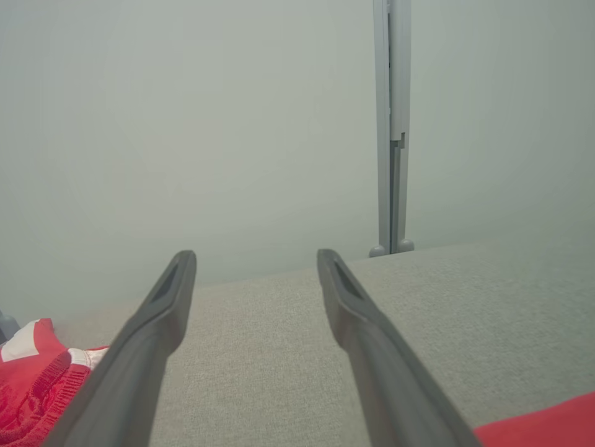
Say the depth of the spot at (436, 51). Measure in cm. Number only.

66.0

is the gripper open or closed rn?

The gripper is open, with a clear gap between its two fingers.

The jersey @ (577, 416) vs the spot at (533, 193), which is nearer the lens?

jersey @ (577, 416)

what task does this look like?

It looks like some kind of cloth handling, maybe folding or picking up red fabric, but the exact task isn't clear.

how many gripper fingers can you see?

Two gripper fingers are visible.

